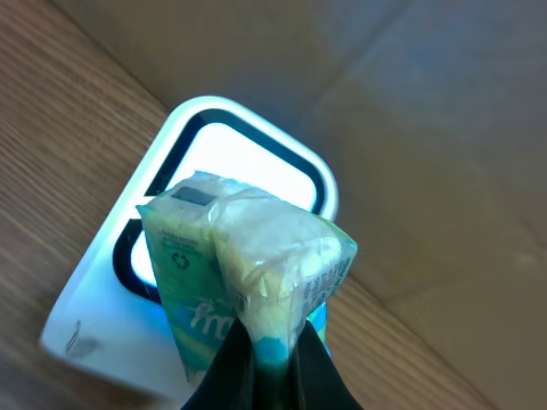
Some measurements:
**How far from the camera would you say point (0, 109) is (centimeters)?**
That's 20.5 cm.

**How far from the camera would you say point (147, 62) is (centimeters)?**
That's 25.1 cm.

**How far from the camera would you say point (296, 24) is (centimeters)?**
That's 18.4 cm.

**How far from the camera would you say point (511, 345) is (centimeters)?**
That's 24.7 cm.

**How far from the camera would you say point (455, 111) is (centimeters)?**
That's 17.0 cm.

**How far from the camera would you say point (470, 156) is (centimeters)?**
That's 18.0 cm.

